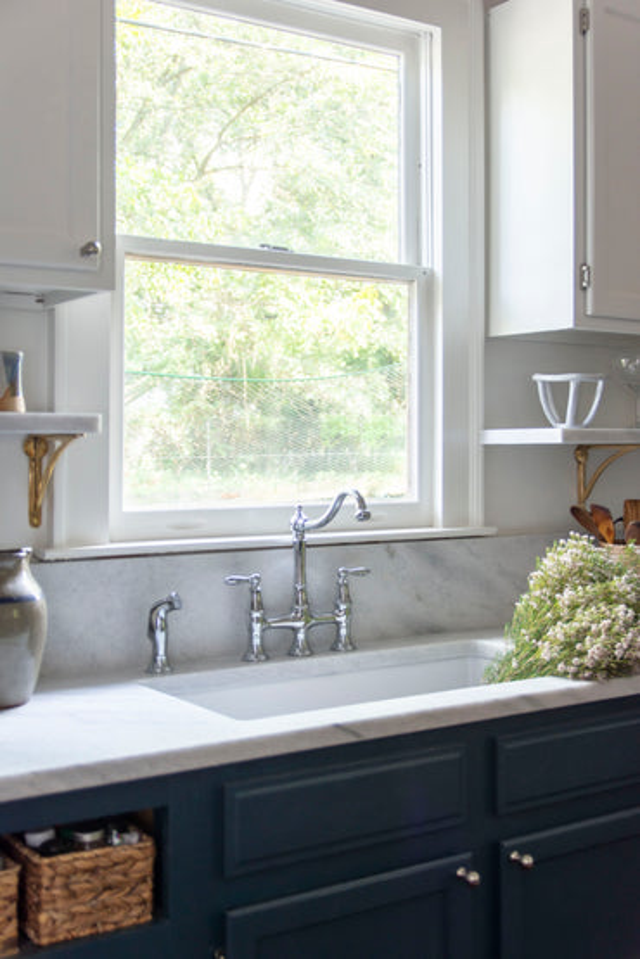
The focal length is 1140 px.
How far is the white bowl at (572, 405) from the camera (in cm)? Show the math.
Edge pixels: (531, 379), (604, 380)
True size: about 18.5 cm
Size in pixels = sqrt((604 - 531)^2 + (380 - 379)^2) = 73 px
Distance = focal length * true size / size in pixels = 1140 * 18.5 / 73 = 288.9 cm
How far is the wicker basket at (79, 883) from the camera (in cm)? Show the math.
Edge pixels: (4, 843), (154, 843)
True size: about 21.9 cm
Size in pixels = 154 - 4 = 150 px
Distance = focal length * true size / size in pixels = 1140 * 21.9 / 150 = 166.4 cm
